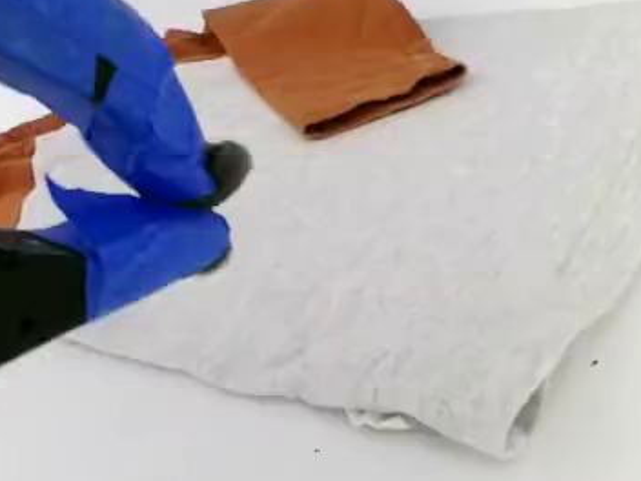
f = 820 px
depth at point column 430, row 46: 16.1 in.
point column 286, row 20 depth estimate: 18.1 in.
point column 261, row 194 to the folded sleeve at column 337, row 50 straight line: 5.7 in.
